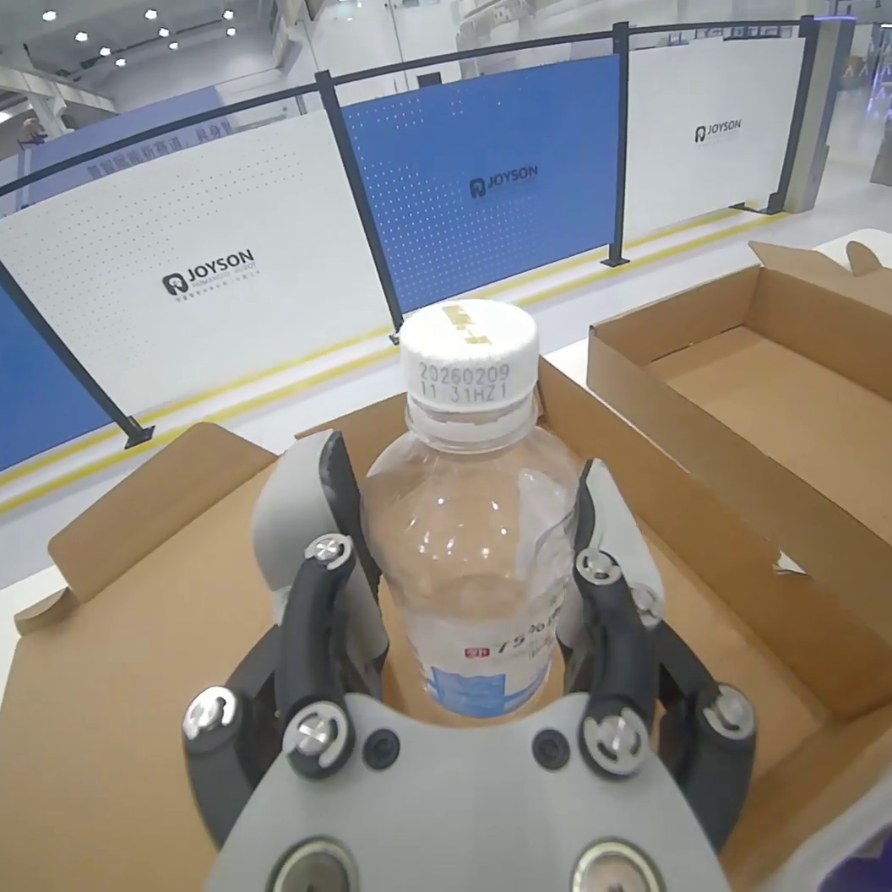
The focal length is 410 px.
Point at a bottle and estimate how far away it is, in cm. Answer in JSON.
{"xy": [468, 506], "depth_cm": 10.3}
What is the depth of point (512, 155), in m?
1.962
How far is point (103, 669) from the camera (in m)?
0.247
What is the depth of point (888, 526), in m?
0.254
